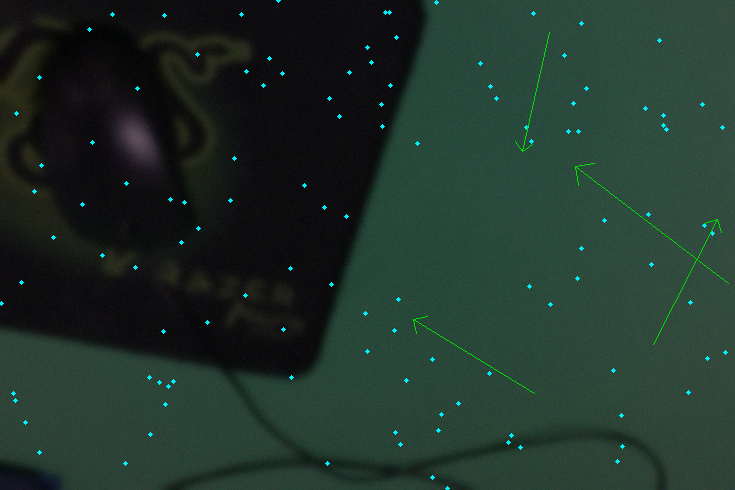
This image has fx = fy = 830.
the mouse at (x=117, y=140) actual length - 0.110 m
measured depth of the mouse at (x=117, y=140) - 0.359 m
